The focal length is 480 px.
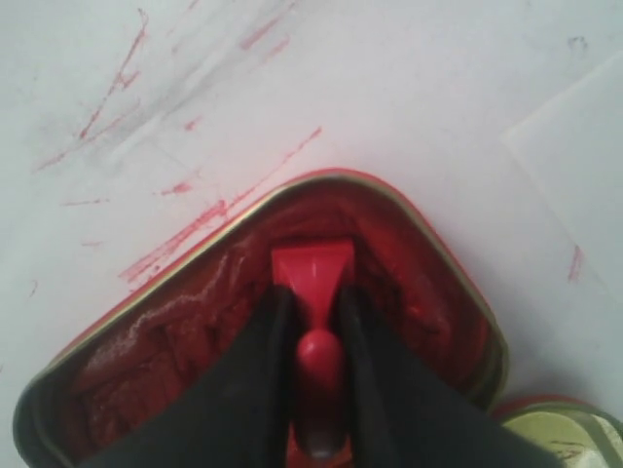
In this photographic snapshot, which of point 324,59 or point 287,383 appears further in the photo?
point 324,59

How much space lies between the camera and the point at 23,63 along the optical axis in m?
0.141

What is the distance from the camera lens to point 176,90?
0.139 meters

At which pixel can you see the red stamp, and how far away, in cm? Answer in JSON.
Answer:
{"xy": [311, 266], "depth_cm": 11.2}

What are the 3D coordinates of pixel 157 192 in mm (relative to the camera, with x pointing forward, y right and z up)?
(144, -46, 7)

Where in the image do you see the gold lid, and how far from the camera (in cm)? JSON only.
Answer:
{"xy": [569, 440], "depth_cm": 15.1}

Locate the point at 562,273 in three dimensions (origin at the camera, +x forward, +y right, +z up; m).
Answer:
(0.145, 0.075, -0.018)

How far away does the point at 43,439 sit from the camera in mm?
150

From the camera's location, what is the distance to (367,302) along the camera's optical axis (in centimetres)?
10.7

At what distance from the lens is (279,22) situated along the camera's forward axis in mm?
134

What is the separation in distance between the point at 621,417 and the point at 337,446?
4.31 inches

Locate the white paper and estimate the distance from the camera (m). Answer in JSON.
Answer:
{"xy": [579, 166], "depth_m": 0.138}

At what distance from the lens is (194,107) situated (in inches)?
5.47

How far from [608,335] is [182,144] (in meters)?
0.141

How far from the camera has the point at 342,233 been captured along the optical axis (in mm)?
133

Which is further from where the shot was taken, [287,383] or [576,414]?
[576,414]

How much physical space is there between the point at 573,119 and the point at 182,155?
111 mm

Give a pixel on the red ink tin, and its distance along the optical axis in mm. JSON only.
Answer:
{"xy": [176, 336], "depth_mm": 145}

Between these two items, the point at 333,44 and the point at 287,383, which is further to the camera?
the point at 333,44

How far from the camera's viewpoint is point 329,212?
0.133 metres
